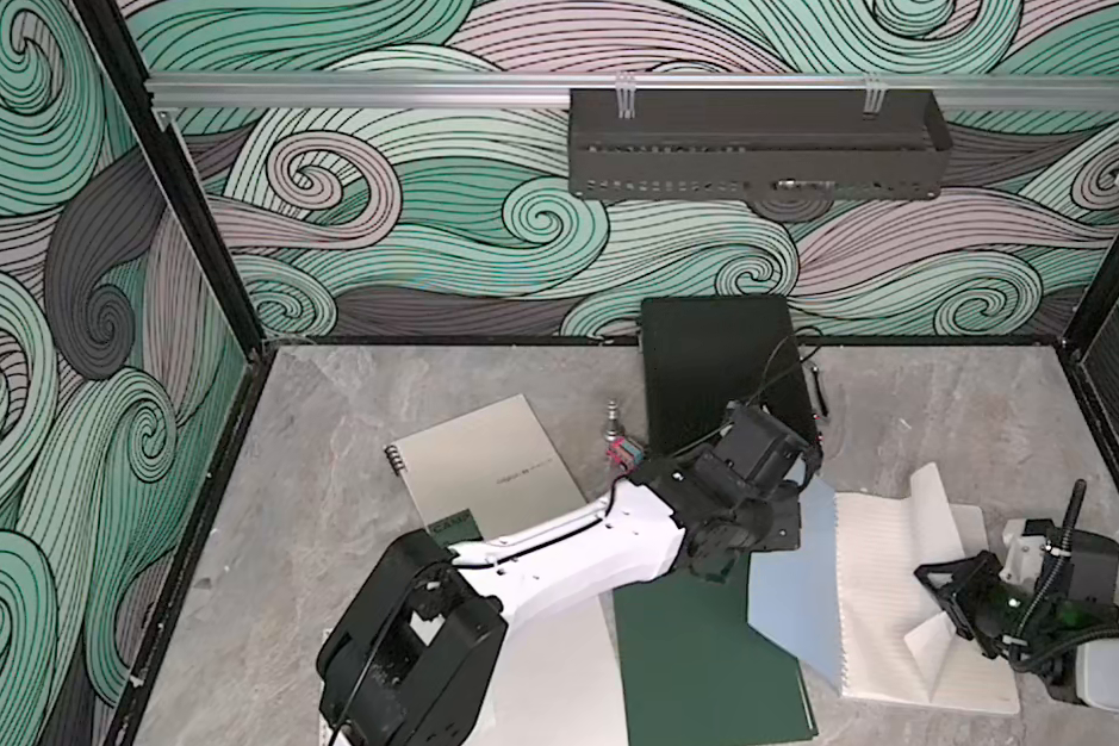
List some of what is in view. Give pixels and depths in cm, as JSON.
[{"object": "black case", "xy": [703, 354], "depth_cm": 116.6}]
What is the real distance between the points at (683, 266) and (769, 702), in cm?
58.4
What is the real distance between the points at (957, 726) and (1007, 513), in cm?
28.7
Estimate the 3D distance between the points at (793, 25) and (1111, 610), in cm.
66.4
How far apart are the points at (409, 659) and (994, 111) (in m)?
0.90
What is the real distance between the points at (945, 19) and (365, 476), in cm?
85.5
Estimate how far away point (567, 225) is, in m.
1.15
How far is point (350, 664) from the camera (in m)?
0.53
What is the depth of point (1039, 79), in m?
0.97
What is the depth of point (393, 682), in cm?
51.7
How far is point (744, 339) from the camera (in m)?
1.20
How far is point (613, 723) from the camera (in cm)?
90.2
